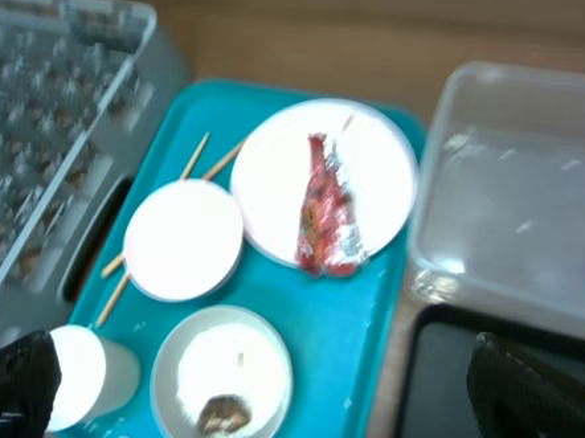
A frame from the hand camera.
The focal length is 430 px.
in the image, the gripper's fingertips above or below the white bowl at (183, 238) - below
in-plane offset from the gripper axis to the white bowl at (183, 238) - 0.079 metres left; 0.142 metres down
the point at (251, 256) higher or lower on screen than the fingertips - higher
